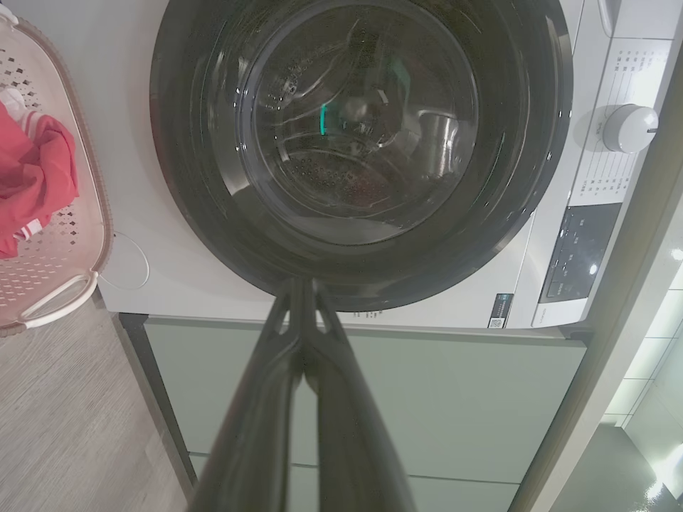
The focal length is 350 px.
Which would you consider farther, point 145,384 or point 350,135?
point 145,384

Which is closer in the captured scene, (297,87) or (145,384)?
(297,87)

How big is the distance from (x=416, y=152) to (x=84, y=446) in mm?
785

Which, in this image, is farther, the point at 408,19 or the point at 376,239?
the point at 376,239

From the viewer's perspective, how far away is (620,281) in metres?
0.567

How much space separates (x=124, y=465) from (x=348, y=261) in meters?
0.713

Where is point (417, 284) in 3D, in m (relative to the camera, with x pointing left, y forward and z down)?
(-0.111, 0.516, 0.042)

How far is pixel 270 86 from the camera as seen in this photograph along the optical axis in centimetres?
47.3

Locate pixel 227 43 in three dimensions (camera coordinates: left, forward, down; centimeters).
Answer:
(13.6, 41.0, -25.5)

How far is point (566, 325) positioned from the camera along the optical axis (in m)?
0.620

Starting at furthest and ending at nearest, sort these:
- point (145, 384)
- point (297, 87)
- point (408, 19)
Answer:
point (145, 384), point (297, 87), point (408, 19)

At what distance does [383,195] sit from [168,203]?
326 millimetres

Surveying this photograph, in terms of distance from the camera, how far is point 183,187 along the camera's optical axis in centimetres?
45.9

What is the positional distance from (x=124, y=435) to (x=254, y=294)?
0.501 m

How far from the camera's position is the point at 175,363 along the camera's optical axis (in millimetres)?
694

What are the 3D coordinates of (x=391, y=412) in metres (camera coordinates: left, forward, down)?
(-0.103, 0.709, 0.321)

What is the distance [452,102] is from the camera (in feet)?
1.468

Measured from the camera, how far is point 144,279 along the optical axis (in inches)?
23.14

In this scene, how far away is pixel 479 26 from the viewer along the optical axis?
39.5 centimetres

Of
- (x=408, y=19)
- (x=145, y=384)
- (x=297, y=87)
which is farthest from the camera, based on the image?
(x=145, y=384)

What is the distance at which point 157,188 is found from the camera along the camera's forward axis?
0.510 meters

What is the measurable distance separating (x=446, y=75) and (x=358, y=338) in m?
0.424

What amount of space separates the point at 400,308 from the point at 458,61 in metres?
0.354
